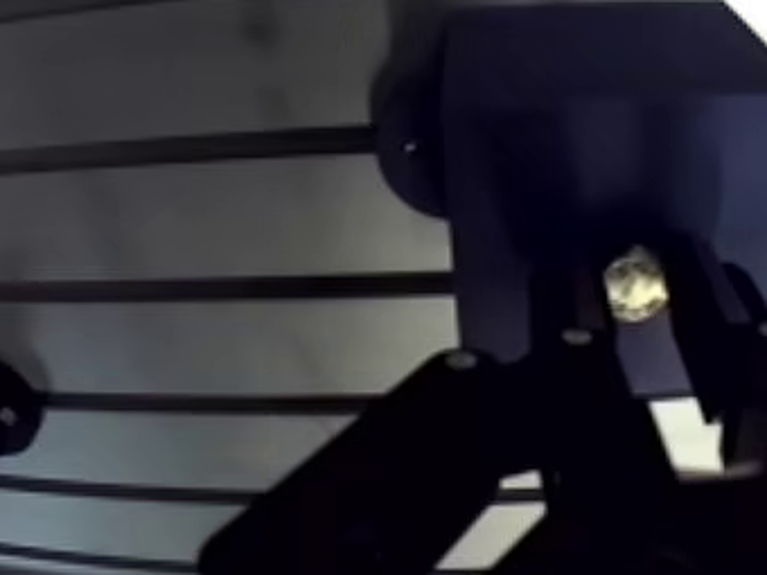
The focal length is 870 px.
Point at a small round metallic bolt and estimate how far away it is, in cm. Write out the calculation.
Location: (635, 271)
Edges: (627, 251), (644, 321)
Size in pixels = sqrt((644 - 627)**2 + (321 - 251)**2) = 72 px
Real size ~ 1.5 cm
Depth = focal length * real size / size in pixels = 870 * 1.5 / 72 = 18.1 cm
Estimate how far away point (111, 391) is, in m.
0.292
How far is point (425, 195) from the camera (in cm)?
24.2
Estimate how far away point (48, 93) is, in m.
0.236
